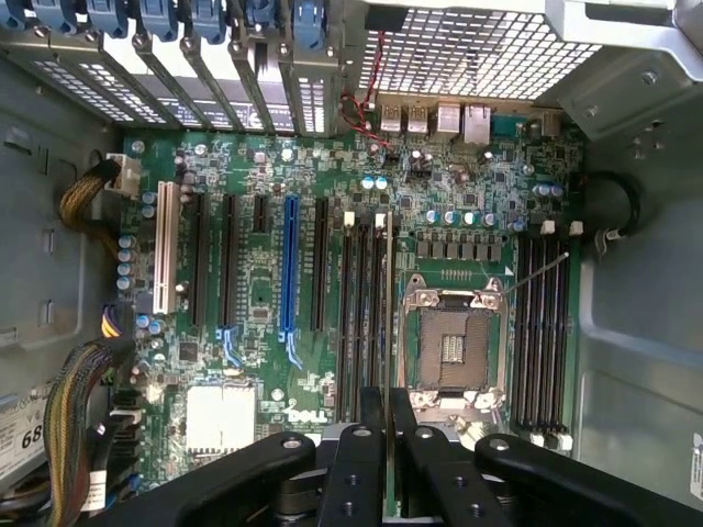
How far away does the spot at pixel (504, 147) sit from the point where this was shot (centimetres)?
The spot at pixel (504, 147) sits about 30.6cm away.
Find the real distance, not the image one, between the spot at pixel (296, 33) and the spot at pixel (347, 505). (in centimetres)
The distance is about 17.5cm.
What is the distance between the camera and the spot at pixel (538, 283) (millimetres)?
The depth is 307mm.
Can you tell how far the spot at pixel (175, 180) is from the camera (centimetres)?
I'd say 29.3cm.
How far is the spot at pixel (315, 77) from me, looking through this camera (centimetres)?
About 20.2cm from the camera.
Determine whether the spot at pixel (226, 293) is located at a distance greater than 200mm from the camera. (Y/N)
Y
